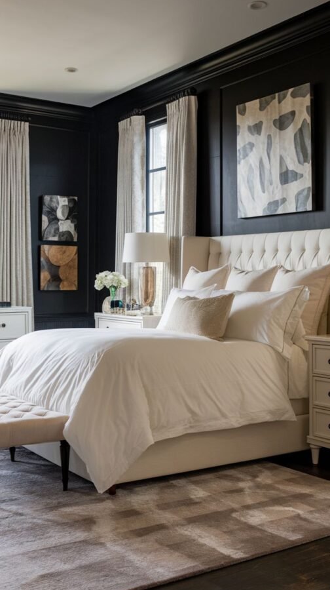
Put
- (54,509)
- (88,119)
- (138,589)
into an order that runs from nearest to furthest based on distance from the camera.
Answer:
(138,589) → (54,509) → (88,119)

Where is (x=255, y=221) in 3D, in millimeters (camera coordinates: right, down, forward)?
(703, -575, 5252)

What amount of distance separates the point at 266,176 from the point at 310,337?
5.17 ft

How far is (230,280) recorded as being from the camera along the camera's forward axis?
4804 millimetres

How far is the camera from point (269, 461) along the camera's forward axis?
13.3ft

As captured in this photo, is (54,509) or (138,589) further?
(54,509)

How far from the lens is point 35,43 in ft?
17.5

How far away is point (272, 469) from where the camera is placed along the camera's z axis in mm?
3873

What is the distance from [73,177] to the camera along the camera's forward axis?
7.25 m

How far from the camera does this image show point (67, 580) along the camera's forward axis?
2332 mm

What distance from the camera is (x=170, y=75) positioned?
613 cm

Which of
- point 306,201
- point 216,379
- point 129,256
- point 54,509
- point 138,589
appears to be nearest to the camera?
point 138,589

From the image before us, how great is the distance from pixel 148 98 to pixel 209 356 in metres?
3.56

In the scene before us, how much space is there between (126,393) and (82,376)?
0.25m

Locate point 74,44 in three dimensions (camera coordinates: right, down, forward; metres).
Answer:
(-0.72, -1.99, 5.35)

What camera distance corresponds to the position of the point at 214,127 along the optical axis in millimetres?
5708

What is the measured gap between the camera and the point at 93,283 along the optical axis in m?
7.35

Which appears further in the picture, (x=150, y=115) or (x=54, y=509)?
(x=150, y=115)

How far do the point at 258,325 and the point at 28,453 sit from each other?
5.42 ft

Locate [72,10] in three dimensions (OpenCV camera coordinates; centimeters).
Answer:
(-64, -197, 466)

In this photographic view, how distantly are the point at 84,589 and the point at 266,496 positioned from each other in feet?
4.34

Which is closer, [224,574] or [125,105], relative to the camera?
[224,574]

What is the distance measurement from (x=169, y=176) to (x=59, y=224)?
159cm
